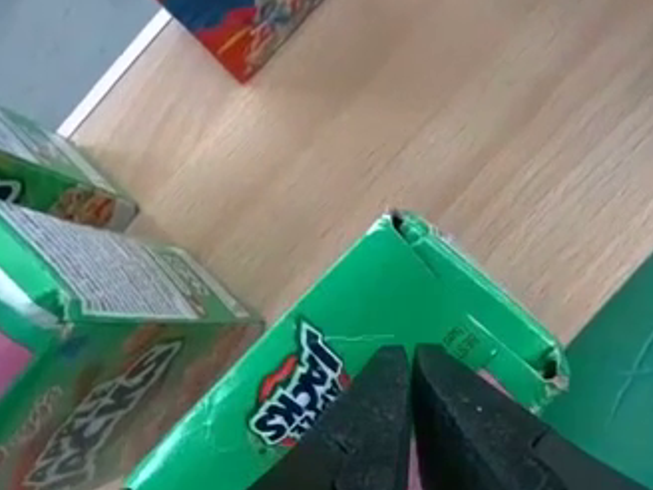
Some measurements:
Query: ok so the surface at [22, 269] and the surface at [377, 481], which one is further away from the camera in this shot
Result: surface at [22, 269]
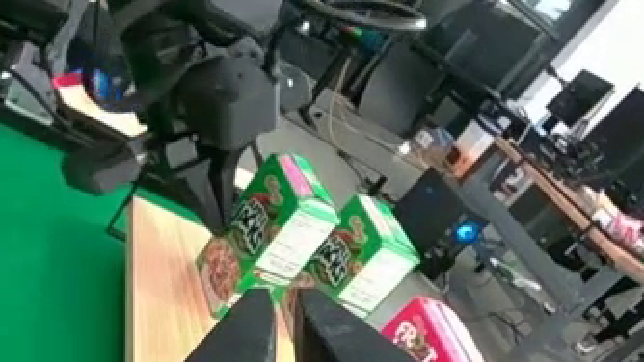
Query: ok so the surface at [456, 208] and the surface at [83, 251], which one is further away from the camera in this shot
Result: surface at [456, 208]
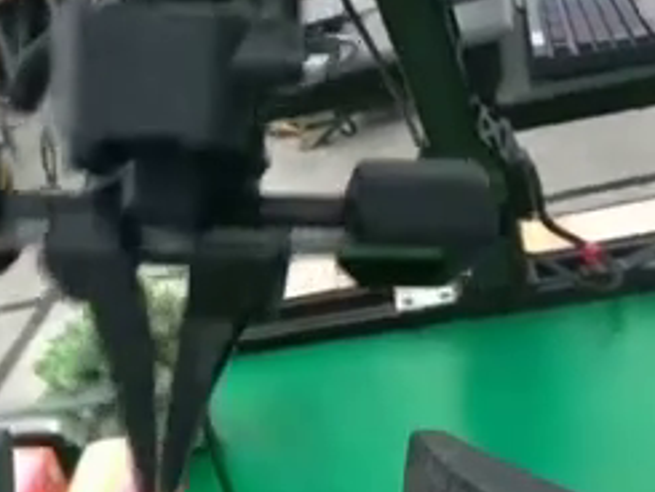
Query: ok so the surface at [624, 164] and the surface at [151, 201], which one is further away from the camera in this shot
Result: surface at [624, 164]
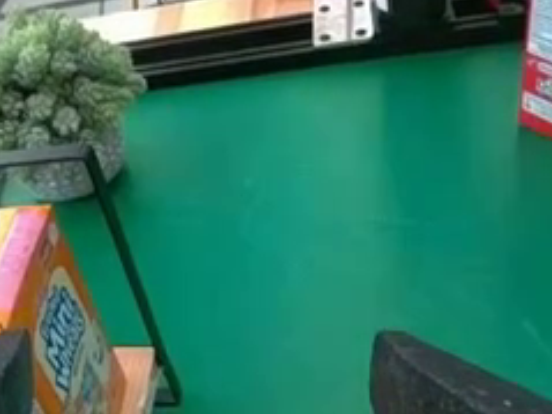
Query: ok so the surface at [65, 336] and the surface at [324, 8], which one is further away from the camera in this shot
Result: surface at [324, 8]
